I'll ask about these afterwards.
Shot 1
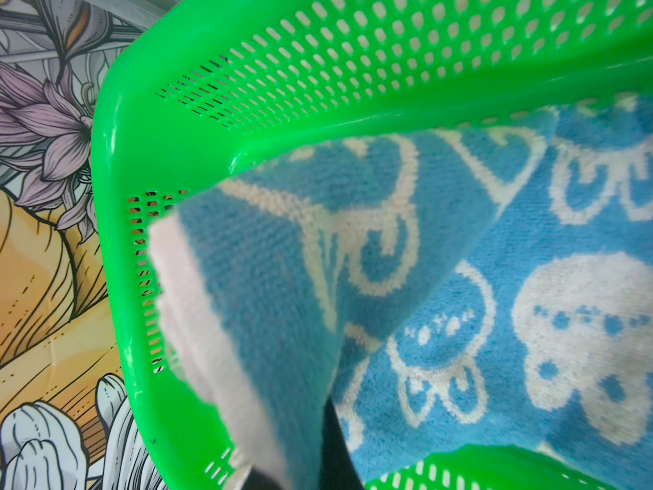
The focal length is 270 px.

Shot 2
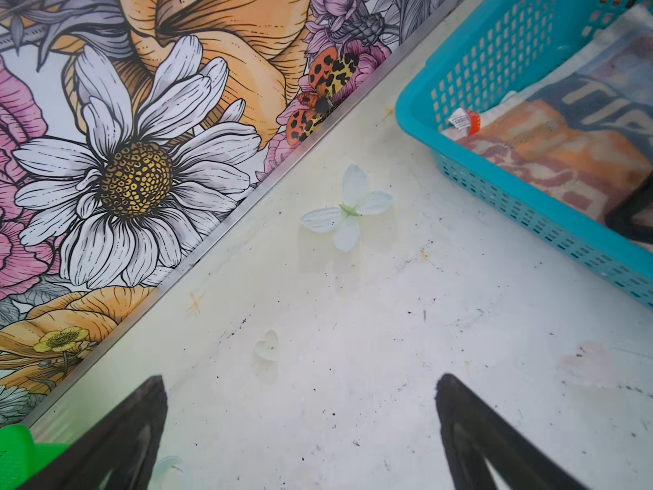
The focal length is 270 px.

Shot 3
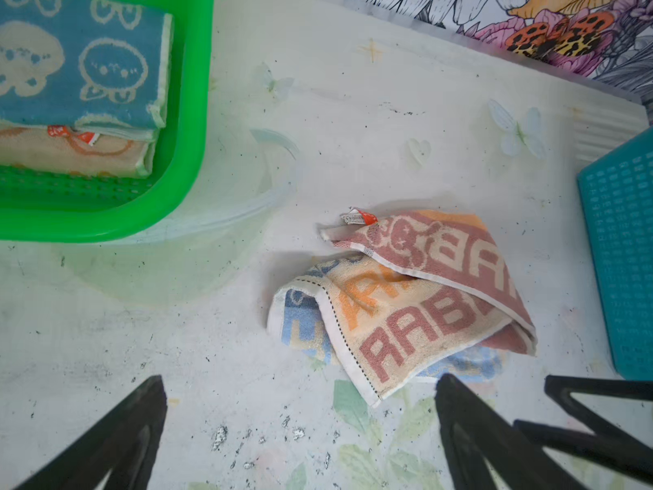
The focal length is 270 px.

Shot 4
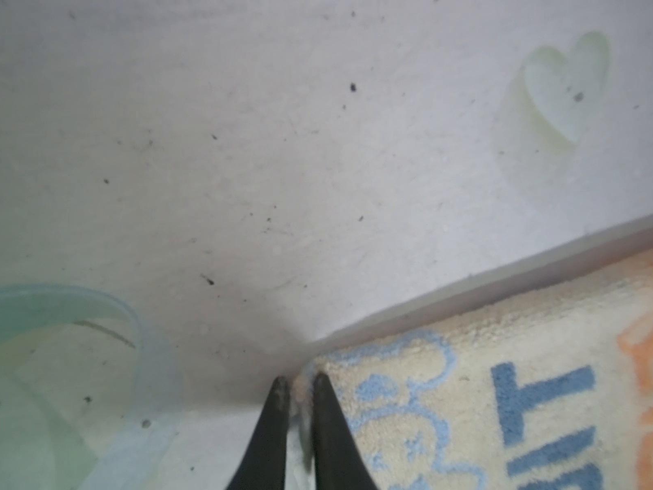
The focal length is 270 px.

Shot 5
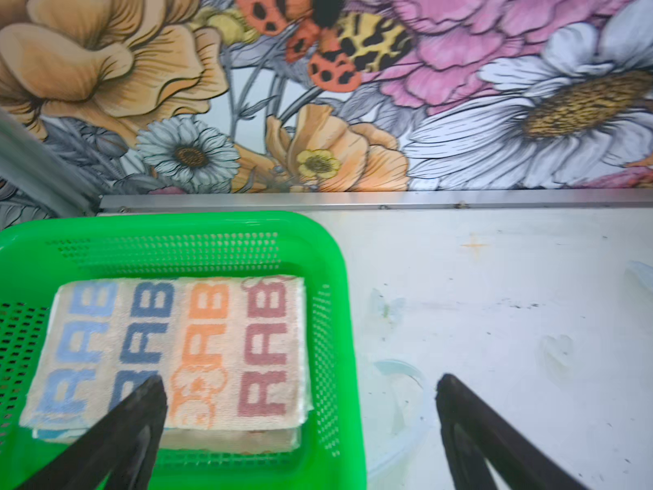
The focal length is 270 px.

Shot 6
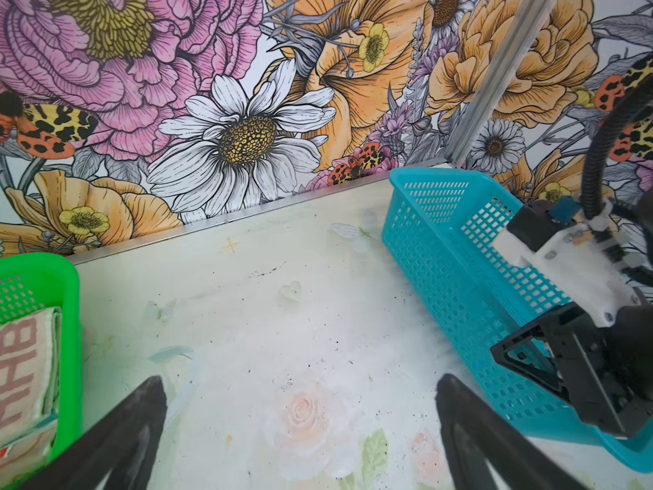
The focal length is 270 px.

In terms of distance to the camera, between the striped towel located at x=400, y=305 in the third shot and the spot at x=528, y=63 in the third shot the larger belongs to the spot at x=528, y=63 in the third shot.
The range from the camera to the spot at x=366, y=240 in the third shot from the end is 3.7in.
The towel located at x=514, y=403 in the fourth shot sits 4.4in from the camera.
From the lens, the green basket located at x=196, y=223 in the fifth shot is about 10.5in away.
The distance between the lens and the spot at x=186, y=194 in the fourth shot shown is 3.1in.
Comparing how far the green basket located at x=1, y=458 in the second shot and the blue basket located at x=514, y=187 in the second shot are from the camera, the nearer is the blue basket.
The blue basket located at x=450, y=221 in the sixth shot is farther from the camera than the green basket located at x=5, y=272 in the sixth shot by 10.7in.
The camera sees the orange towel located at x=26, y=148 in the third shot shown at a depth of 7.3in.
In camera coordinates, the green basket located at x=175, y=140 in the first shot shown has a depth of 7.2in.
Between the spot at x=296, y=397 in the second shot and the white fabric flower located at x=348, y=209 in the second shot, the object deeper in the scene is the white fabric flower located at x=348, y=209 in the second shot.
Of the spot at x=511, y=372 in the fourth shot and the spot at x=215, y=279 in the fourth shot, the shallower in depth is the spot at x=215, y=279 in the fourth shot.
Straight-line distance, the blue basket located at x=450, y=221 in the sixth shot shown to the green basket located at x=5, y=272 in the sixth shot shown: 26.7in.
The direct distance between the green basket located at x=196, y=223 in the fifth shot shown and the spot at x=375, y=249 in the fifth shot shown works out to 8.8in.
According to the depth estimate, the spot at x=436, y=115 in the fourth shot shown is 3.6in from the camera.
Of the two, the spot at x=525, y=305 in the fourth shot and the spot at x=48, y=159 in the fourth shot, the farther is the spot at x=525, y=305 in the fourth shot.
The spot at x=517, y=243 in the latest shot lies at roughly 9.7in from the camera.
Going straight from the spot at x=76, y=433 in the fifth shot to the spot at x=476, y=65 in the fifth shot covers 19.1in.
